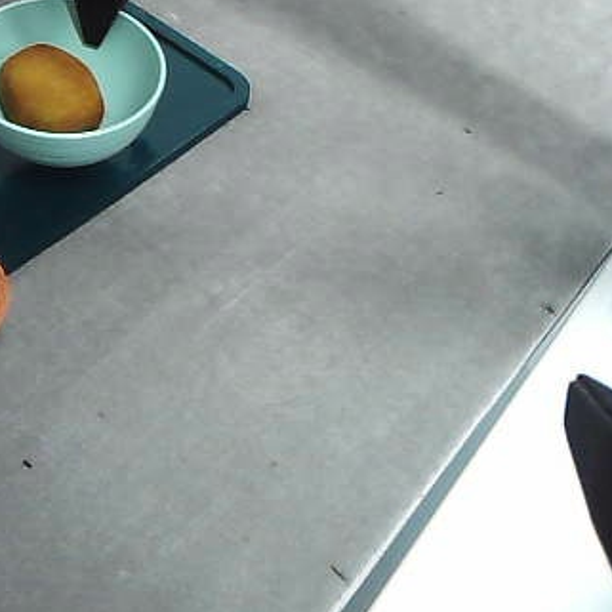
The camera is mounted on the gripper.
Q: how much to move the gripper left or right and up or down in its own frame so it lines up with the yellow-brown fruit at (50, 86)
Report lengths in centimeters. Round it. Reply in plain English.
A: To center the yellow-brown fruit at (50, 86) on the tool axis, the gripper moves 12cm to the left and 5cm down.
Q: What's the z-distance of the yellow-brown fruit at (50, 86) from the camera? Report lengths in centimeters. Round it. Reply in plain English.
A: The yellow-brown fruit at (50, 86) has a depth from the camera of 54cm.
